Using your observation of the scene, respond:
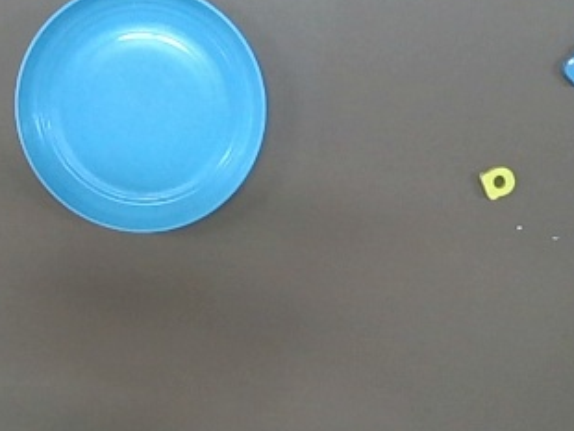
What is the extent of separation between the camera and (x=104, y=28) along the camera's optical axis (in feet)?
1.785

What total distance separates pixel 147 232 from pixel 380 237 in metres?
0.197

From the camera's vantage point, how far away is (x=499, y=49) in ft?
1.944

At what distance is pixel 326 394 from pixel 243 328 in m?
0.099

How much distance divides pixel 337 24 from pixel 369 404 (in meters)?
0.334

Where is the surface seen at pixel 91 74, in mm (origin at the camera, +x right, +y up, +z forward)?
(-156, 112, 554)

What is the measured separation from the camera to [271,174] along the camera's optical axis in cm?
60.0

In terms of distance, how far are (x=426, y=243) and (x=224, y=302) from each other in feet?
0.587

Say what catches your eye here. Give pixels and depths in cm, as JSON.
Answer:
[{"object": "blue plate", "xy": [141, 106], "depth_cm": 56.6}]

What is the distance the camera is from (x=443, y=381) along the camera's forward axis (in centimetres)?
66.6

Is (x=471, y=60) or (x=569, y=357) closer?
(x=471, y=60)

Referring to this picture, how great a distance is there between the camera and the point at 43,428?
63.9 centimetres

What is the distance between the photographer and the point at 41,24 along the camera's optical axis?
1.794ft

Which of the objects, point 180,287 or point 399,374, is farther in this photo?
point 399,374

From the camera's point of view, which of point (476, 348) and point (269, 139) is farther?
point (476, 348)

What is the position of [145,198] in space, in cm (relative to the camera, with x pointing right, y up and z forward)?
(-11.7, 1.4, 58.1)

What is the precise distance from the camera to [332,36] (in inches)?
22.65

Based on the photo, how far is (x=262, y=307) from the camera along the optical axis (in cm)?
62.9
